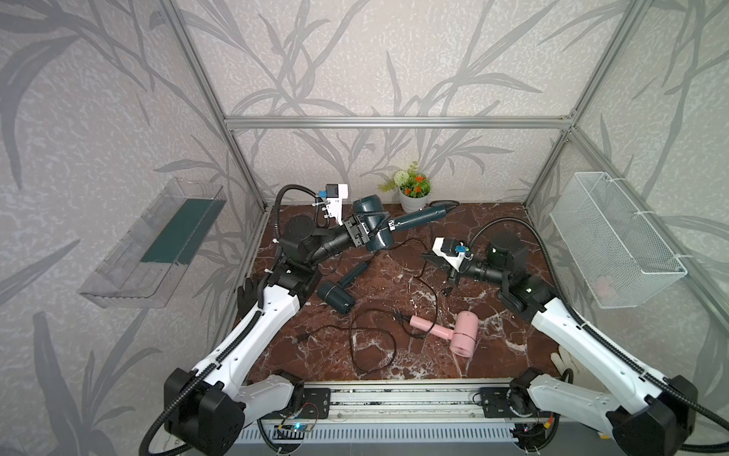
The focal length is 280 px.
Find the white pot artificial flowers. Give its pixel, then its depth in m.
(414, 188), 1.077 m
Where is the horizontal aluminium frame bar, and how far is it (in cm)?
(559, 122), 95.1 cm
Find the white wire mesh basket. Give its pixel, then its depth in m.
(621, 258), 0.646 m
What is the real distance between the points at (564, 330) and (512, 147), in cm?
78.8
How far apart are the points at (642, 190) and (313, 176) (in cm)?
106.8
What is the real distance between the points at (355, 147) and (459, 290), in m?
0.645
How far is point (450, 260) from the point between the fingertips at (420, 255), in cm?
11.0
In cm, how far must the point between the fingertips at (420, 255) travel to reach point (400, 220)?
11.2
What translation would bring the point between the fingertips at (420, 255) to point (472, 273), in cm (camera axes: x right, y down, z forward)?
10.2, 3.2, -7.5
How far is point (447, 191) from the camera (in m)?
1.236
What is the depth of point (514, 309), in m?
0.535
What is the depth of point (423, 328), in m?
0.857
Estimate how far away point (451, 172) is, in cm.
116.5
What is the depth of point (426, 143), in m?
1.055
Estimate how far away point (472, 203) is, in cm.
122.9
